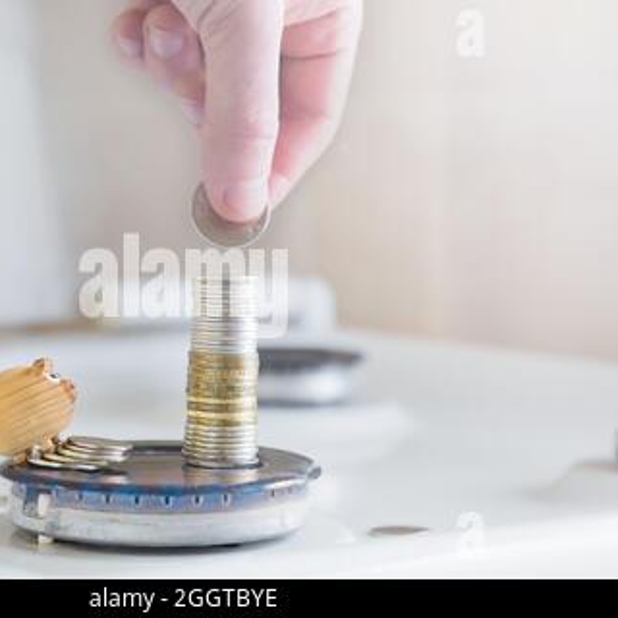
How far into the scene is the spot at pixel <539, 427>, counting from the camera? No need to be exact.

Approx. 99 cm

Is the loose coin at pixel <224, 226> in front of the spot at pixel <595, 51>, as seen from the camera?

Yep

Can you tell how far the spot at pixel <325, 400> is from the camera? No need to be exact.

Approx. 101 cm

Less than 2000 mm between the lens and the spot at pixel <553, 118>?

Yep

